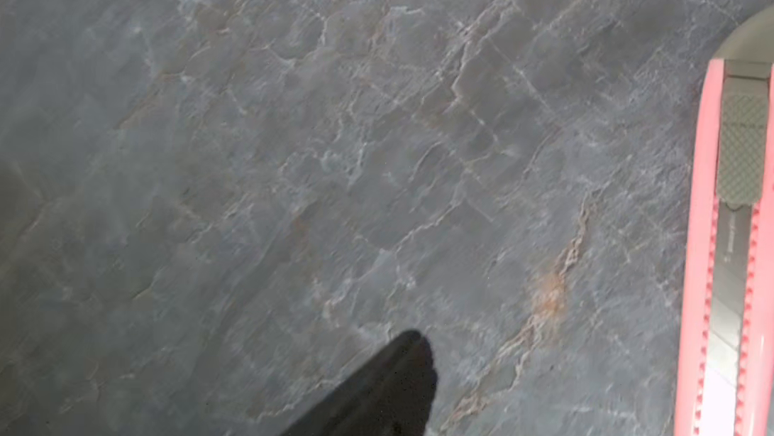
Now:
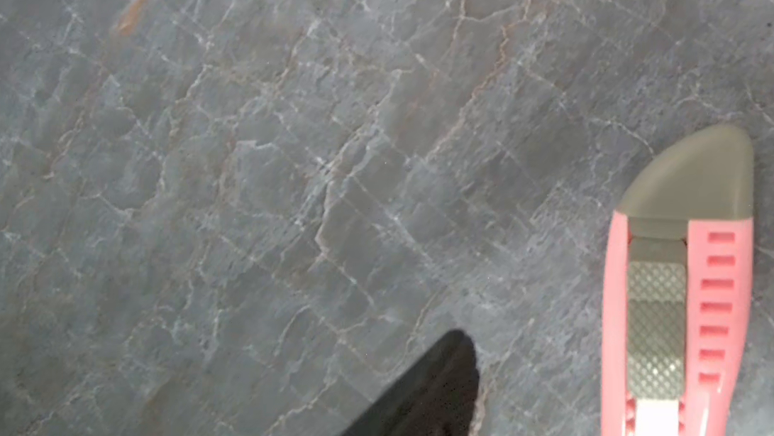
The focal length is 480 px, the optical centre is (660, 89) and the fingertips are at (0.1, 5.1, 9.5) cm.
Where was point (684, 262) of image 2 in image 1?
[767, 96]
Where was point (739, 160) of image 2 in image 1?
out of view
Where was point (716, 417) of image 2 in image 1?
out of view
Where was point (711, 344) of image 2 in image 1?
out of view
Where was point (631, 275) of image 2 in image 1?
[724, 103]
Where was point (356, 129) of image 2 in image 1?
[493, 0]
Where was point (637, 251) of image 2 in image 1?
[730, 85]
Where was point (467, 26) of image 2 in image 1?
out of view
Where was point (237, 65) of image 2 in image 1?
out of view
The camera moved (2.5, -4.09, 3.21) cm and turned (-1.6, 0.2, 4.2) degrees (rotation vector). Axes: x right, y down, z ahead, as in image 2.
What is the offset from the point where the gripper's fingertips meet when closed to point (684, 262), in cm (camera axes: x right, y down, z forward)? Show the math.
Same point in image 1: (767, 96)
Lens distortion: small
Corrected for the turn = (767, 96) rotated by (1.6, -0.2, -4.2) degrees = (765, 75)
Parallax in y = 75 − 262 = -187 px
Pixels from centre = 75 − 89 = -14 px
Depth = (focal length × move down − pixels from centre × move ahead) ÷ parallax = (480 × (-4.09) − (-14) × 3.21) ÷ (-187) = (-1963.2 − (-44.94)) ÷ (-187) = -1918.26 ÷ (-187) = 10.3 cm
Right of the camera ≈ 0.5 cm
Down from the camera ≈ 3.5 cm
From the fingertips = (right, down, depth) − fingertips = (0.5, 3.5, 10.3) − (0.1, 5.1, 9.5) = (0.4, -1.6, 0.8) cm
Between the fingers? maybe
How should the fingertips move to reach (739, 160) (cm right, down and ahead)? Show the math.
Same point in image 1: out of view, so can't triangulate
Depth by eye ≈ 11.5 cm
Right of the camera = (x − centre x) × depth ÷ focal length = (739 − 660) × 11.5 ÷ 480 = 1.9 cm
Down from the camera = (y − centre y) × depth ÷ focal length = (160 − 89) × 11.5 ÷ 480 = 1.7 cm
From the fingertips = (right, down, depth) − fingertips = (1.9, 1.7, 11.5) − (0.1, 5.1, 9.5) = (1.8, -3.4, 2.0) cm
Between the fingers? no
